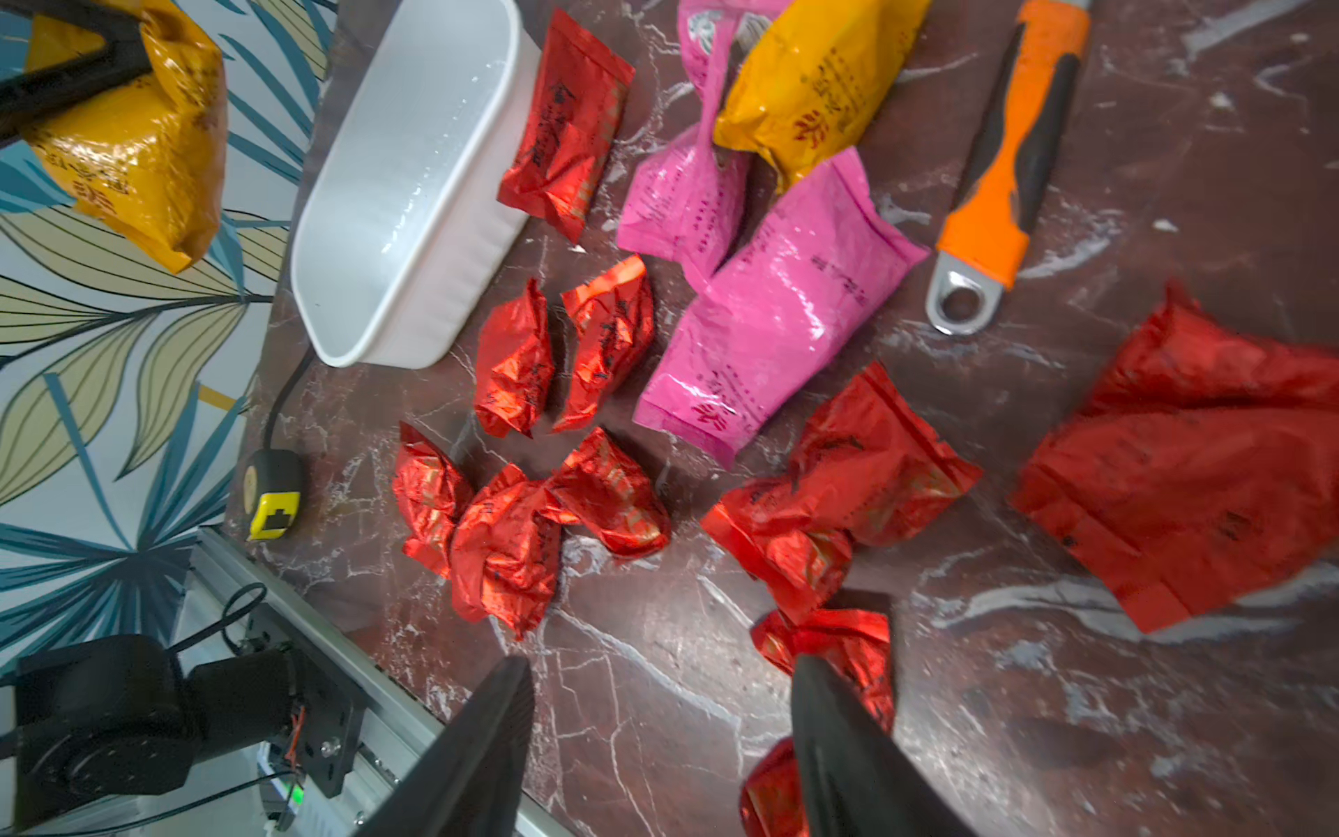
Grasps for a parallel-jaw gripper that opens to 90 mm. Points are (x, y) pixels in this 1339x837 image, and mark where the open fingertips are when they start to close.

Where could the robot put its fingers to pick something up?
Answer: [[720, 481], [937, 560]]

